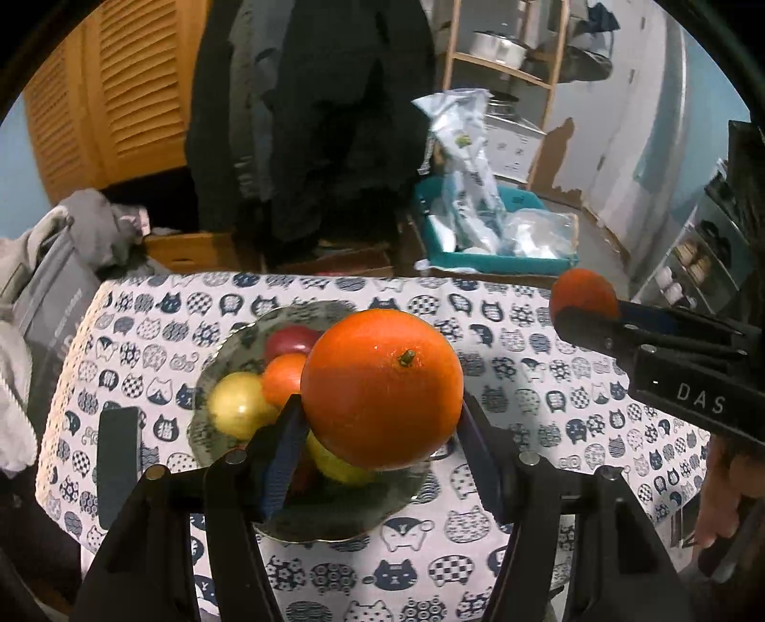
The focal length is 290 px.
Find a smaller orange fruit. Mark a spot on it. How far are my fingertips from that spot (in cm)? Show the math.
Where the fingertips would meet: at (379, 399), depth ≈ 13.1 cm
Smaller orange fruit: at (282, 378), depth ≈ 22.4 cm
Forward = object depth - fingertip depth = 22.4 - 13.1 = 9.3 cm
Right of the fingertips ≈ -7.8 cm
Down from the fingertips ≈ 1.0 cm
Total distance = √(forward² + right² + down²) = √(9.3² + (-7.8)² + 1.0²) = 12.2 cm
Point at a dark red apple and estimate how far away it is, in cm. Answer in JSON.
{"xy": [289, 340], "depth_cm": 27.2}
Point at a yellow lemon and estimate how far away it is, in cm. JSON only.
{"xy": [239, 405], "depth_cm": 23.6}
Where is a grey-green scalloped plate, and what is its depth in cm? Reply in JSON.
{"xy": [215, 373], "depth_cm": 27.0}
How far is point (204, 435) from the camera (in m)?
0.23
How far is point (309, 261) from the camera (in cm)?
78.9
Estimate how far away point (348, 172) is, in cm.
54.1
